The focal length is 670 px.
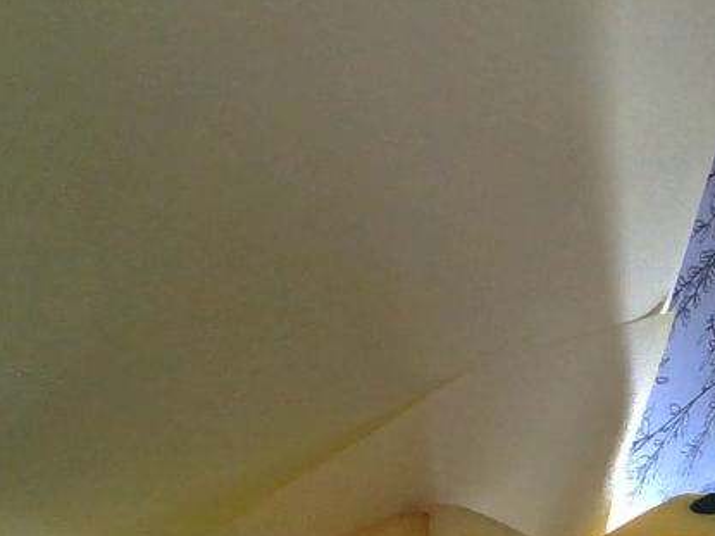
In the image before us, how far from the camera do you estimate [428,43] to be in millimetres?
62

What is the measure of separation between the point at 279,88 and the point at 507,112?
2.6 centimetres

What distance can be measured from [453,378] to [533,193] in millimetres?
24

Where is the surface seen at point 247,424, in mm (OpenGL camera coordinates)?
(-11, -15, -66)

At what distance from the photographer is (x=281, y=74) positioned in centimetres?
5.5

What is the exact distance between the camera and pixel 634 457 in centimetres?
12.8

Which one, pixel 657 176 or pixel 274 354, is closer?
pixel 274 354

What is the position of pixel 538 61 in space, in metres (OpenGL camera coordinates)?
(0.019, 0.022, -0.069)

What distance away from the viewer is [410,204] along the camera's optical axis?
0.068m

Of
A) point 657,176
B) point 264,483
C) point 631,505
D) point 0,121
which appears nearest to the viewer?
point 0,121

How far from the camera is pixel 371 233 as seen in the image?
2.60 inches

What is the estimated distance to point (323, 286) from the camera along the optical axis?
0.065m

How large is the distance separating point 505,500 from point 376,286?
1.88 inches

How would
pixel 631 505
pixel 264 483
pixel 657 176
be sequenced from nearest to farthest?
pixel 264 483, pixel 657 176, pixel 631 505

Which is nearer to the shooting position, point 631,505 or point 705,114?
point 705,114

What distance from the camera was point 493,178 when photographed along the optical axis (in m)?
0.073

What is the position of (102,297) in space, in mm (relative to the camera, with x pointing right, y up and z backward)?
(-20, -2, -54)

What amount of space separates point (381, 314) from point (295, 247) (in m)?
0.014

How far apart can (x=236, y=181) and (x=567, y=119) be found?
4.0cm

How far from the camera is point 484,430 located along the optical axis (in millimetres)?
88

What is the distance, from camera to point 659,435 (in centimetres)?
13.1
